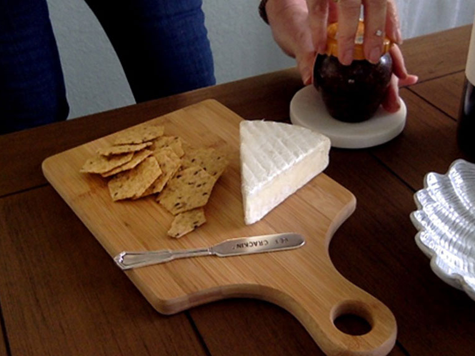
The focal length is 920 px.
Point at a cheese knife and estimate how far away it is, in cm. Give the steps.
Location: (215, 249)
Edge pixels: (114, 260), (304, 238)
Apparent span = √((304 − 114)² + (260 − 238)²) = 191 px
Real span ≈ 14.6 cm
Depth = focal length × real span ÷ apparent span = 920 × 14.6 ÷ 191 = 70.3 cm
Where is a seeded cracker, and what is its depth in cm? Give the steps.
Location: (187, 190)
Edge pixels: (162, 205), (212, 175)
Apparent span = √((212 − 162)² + (205 − 175)²) = 58 px
Real span ≈ 4.8 cm
Depth = focal length × real span ÷ apparent span = 920 × 4.8 ÷ 58 = 76.1 cm
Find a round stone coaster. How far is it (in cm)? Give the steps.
Location: (345, 131)
Edge pixels: (290, 110), (399, 133)
Apparent span = √((399 − 290)² + (133 − 110)²) = 111 px
Real span ≈ 10.2 cm
Depth = focal length × real span ÷ apparent span = 920 × 10.2 ÷ 111 = 84.5 cm
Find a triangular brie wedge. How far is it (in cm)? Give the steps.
Location: (277, 163)
Edge pixels: (242, 204), (306, 128)
Apparent span = √((306 − 242)² + (204 − 128)²) = 99 px
Real span ≈ 8.3 cm
Depth = focal length × real span ÷ apparent span = 920 × 8.3 ÷ 99 = 77.1 cm
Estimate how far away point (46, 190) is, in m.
0.79
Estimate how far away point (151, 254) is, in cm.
70.5
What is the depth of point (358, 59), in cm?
80.3
